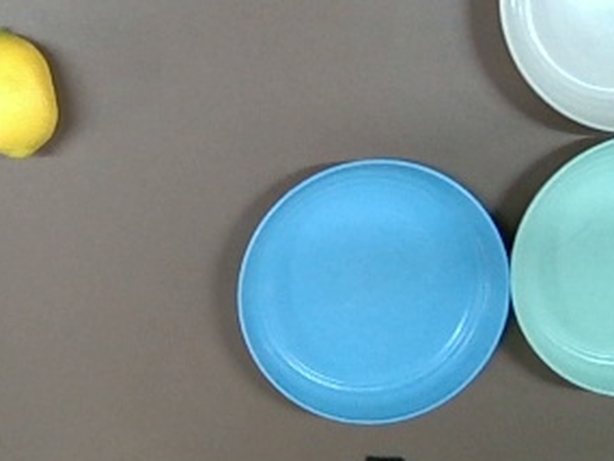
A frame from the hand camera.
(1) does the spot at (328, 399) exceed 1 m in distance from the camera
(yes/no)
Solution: No.
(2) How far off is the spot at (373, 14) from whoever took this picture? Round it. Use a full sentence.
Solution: Measured from the camera, the spot at (373, 14) is 0.61 m away.
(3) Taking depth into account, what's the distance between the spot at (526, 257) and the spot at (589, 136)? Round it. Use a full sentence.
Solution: From the spot at (526, 257) to the spot at (589, 136) it is 0.10 m.
